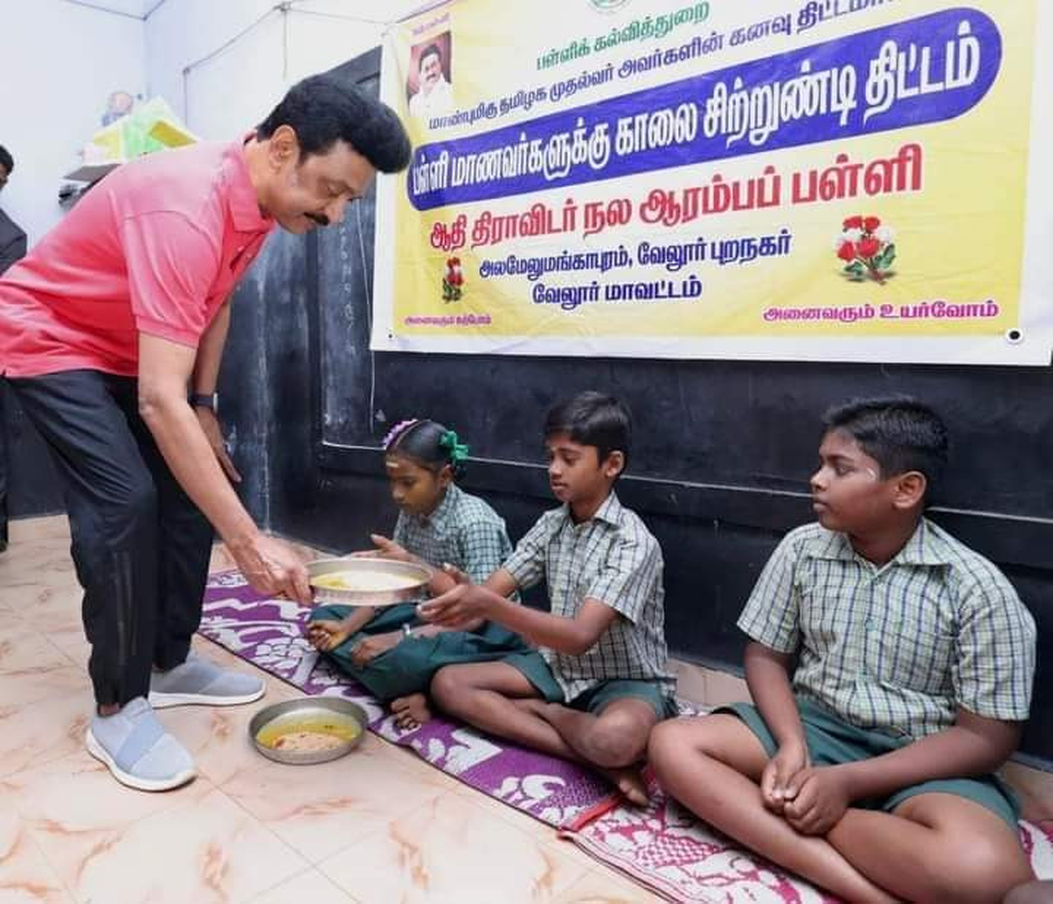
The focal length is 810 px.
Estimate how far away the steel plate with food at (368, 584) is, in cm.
163.5
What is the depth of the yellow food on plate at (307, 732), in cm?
179.2
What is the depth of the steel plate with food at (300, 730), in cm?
180.1
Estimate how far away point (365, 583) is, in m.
1.637
